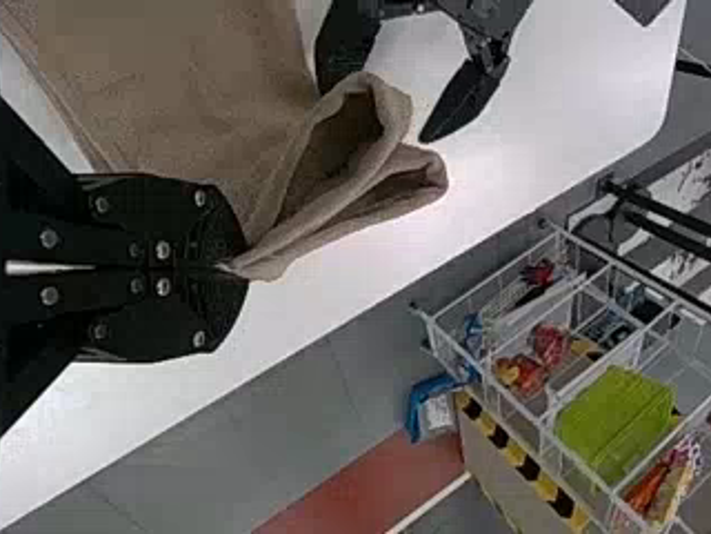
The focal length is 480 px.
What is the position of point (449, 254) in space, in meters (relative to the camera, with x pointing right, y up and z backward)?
(0.120, 0.016, -0.603)

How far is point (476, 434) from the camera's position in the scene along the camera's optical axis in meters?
2.312

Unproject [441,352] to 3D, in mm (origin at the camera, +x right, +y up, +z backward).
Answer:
(359, -355, -1982)

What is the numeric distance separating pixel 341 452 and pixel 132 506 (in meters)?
0.824

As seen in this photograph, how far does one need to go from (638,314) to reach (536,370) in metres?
1.236

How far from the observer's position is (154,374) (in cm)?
48.1

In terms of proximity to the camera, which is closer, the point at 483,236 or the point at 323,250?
the point at 323,250

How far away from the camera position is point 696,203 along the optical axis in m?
2.708

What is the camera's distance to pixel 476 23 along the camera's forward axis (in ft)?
1.049

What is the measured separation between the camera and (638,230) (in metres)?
2.480

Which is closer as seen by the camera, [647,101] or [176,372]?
[176,372]

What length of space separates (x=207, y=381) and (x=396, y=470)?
2.215 m

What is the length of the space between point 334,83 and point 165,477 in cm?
175.7

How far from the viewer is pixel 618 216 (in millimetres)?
2264

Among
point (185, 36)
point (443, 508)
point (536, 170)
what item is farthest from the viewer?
point (443, 508)

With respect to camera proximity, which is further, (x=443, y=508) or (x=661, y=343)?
(x=443, y=508)

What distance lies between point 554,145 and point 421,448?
2191mm

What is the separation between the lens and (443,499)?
2941 mm

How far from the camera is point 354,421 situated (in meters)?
2.101

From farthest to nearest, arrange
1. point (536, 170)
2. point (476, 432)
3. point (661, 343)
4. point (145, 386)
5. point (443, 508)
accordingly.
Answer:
point (443, 508), point (476, 432), point (661, 343), point (536, 170), point (145, 386)

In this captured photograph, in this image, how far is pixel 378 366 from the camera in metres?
1.993

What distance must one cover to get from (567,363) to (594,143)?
126.4cm

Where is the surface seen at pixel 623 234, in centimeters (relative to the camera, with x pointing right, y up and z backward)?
(141.5, 17.1, -240.3)
